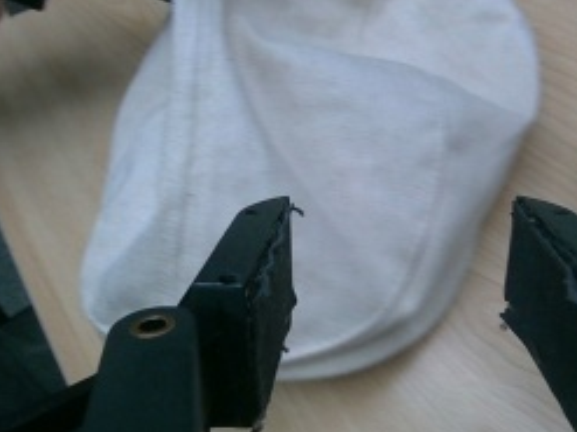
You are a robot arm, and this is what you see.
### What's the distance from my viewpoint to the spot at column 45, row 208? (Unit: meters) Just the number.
0.267

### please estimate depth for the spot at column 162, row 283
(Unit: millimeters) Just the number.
184

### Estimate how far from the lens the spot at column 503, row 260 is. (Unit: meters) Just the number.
0.180

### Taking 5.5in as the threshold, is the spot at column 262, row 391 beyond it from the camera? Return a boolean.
False

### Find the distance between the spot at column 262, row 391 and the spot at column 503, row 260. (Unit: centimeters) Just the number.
13.2

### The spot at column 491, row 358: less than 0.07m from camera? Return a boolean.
False

